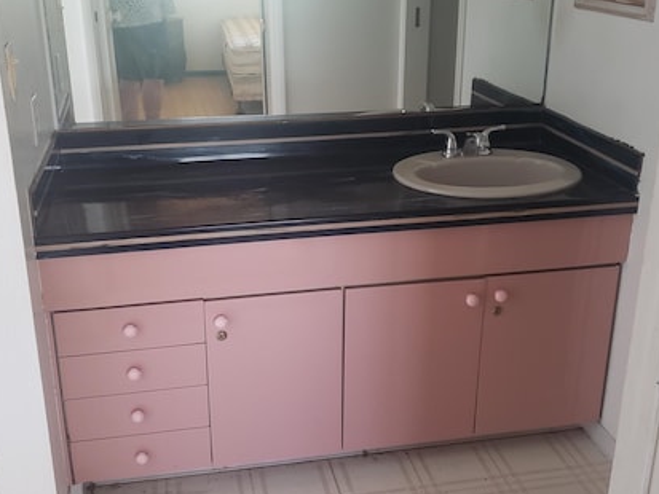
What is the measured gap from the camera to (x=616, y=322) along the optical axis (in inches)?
85.1

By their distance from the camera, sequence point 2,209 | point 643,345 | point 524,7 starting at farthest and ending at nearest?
point 524,7
point 2,209
point 643,345

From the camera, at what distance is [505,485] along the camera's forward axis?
2.18 m

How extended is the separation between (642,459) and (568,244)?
113 cm

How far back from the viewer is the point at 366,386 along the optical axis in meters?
2.08

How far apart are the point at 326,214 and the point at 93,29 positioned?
31.8 inches

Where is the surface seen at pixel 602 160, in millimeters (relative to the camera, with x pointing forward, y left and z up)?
(2165, -728, 233)

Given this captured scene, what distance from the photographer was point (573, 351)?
2184 mm

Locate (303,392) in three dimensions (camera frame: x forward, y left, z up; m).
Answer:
(2.05, 0.07, -0.37)

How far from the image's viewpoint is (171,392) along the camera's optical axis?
6.50 ft

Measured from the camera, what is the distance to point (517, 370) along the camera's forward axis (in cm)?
217

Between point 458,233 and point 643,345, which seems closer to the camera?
point 643,345

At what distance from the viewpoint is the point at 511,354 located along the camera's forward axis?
7.04 feet

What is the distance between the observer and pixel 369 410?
211 centimetres

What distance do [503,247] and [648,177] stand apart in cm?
39

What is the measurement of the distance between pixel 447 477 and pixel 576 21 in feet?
4.24

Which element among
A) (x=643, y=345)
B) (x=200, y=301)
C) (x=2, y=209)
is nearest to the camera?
(x=643, y=345)

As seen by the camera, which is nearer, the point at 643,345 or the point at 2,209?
the point at 643,345

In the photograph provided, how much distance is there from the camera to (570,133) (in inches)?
90.6

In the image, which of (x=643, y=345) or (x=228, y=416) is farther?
(x=228, y=416)

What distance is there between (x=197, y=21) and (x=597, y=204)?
114cm

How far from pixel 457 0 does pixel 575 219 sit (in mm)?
787

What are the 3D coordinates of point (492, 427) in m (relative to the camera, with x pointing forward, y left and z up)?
(2.23, -0.44, -0.49)
